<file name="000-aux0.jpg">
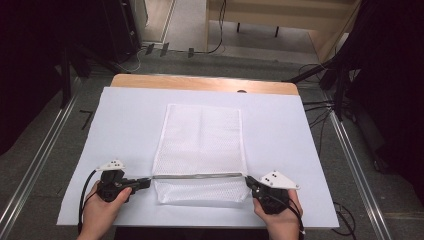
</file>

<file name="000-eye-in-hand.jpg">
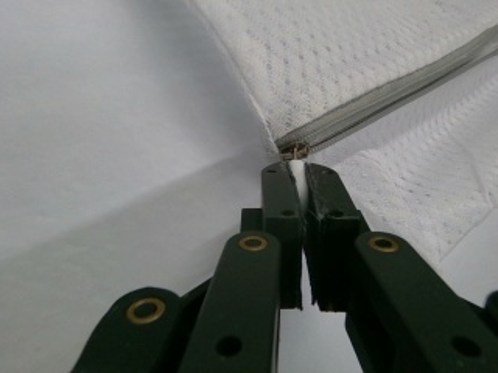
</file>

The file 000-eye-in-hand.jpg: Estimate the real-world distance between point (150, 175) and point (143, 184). 0.5 centimetres.
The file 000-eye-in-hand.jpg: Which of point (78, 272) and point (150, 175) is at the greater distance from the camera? Point (150, 175).
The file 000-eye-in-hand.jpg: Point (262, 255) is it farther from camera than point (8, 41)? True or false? False.
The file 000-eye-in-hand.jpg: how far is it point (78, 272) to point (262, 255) 7.0 centimetres.
